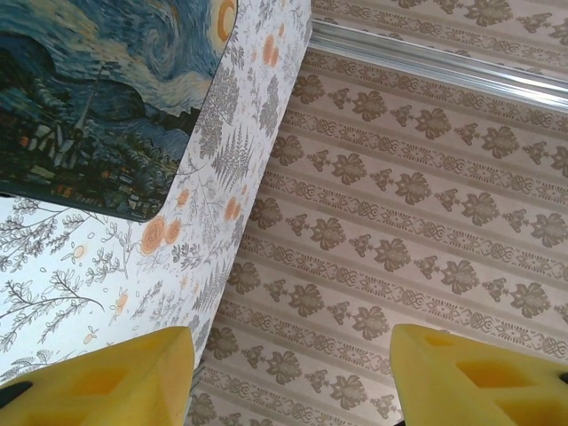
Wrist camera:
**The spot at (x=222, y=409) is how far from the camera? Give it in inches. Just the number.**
27.2

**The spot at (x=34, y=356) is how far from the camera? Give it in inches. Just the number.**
9.0

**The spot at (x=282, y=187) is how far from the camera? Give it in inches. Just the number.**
28.6

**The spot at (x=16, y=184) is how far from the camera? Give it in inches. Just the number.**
3.7

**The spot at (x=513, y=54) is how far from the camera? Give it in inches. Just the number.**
24.8

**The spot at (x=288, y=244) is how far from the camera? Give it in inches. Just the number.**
28.1

